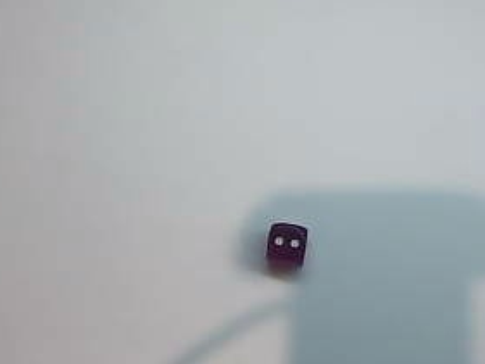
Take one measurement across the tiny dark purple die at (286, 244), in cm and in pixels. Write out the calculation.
Real size ≈ 1.3 cm
Edge pixels: (286, 223), (286, 266)
Apparent size = 266 - 223 = 43 px
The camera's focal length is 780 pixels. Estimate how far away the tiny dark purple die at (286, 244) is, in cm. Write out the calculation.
Distance = focal length · real size / apparent size = 780 · 1.3 / 43 = 23.6 cm
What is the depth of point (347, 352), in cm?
24.8
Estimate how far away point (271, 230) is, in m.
0.247
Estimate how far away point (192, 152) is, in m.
0.264
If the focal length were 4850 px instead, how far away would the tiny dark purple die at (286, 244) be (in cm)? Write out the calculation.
Distance = focal length · real size / apparent size = 4850 · 1.3 / 43 = 146.6 cm
